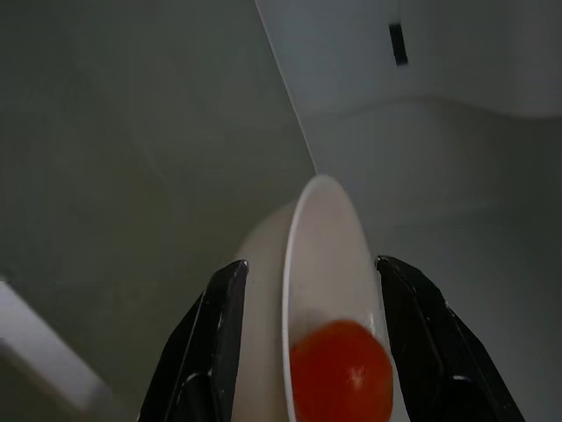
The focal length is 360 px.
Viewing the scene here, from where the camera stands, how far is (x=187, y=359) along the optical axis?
7.1 centimetres

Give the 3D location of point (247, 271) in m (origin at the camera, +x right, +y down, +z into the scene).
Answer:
(-0.010, 0.019, 0.104)

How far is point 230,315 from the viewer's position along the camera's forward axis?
0.275 feet

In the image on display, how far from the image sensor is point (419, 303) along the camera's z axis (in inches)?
3.21

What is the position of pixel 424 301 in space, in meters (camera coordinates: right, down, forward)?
(0.033, 0.023, 0.082)

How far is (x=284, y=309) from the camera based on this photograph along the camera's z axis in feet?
0.352

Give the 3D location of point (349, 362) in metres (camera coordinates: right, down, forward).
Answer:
(0.027, 0.062, 0.138)

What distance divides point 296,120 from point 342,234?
13.2cm

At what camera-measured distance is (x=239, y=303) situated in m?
0.095

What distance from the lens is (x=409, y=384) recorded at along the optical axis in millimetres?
79

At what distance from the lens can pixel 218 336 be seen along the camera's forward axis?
0.076m

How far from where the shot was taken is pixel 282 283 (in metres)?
0.113

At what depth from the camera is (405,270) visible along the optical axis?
95 mm

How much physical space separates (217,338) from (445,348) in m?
0.047
